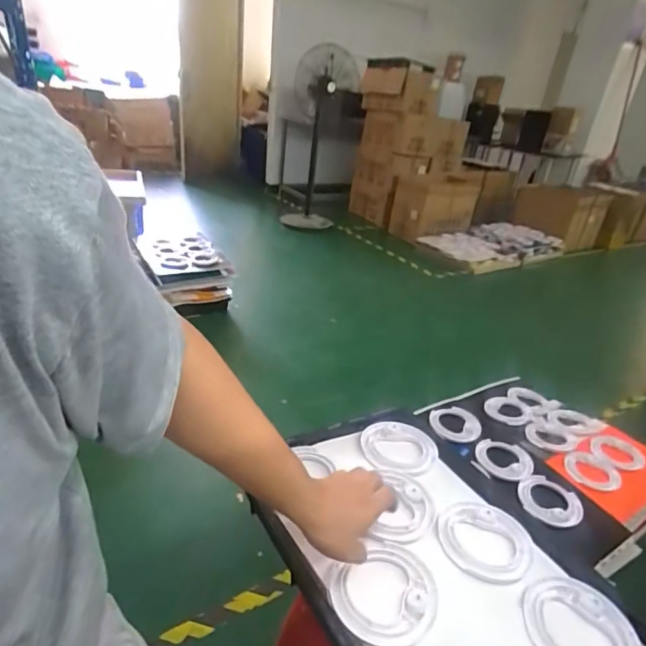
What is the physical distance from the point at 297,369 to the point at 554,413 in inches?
44.52

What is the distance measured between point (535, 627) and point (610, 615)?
103 mm

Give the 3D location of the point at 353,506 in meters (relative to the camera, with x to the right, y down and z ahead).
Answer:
(0.034, 0.205, 0.502)

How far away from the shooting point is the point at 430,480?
757 mm

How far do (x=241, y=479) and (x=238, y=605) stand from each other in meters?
0.793

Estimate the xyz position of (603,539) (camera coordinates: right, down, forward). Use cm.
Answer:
(58.5, 45.4, 93.3)

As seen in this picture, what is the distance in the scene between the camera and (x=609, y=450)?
126.0 centimetres

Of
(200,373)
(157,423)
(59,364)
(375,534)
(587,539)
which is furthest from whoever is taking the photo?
(587,539)

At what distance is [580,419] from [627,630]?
38.25 inches

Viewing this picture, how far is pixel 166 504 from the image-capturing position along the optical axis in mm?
1369

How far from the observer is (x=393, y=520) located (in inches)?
25.74

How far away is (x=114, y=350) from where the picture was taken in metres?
0.234

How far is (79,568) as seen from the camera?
31.5 cm

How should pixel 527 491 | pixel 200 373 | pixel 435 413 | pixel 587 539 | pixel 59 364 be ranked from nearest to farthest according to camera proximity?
pixel 59 364 → pixel 200 373 → pixel 587 539 → pixel 527 491 → pixel 435 413

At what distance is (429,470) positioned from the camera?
77.6 centimetres

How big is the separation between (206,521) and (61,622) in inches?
45.41

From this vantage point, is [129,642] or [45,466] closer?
[45,466]

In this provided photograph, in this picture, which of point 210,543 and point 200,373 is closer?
point 200,373

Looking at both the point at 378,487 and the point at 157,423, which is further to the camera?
the point at 378,487

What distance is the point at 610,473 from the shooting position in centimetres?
118.2

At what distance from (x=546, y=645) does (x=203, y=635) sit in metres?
0.750

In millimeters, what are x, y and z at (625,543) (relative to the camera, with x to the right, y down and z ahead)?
(636, 466, 939)

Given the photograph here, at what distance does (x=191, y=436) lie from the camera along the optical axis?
42.1 centimetres
